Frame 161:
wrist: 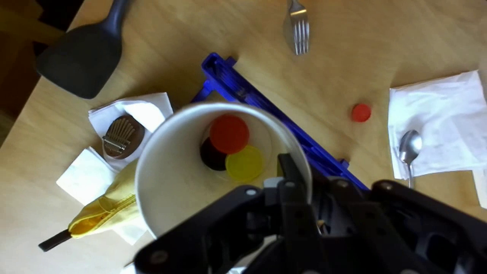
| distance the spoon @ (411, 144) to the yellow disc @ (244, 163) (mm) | 386 |
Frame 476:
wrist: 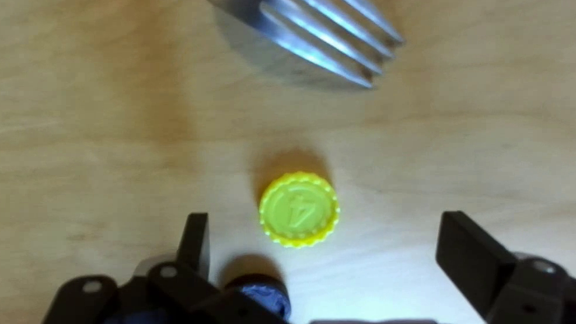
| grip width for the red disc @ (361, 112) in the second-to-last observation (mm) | 34 |
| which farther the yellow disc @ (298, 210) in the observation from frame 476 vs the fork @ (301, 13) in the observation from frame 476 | yellow disc |
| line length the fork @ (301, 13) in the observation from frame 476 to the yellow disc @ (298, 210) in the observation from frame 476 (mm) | 74 |
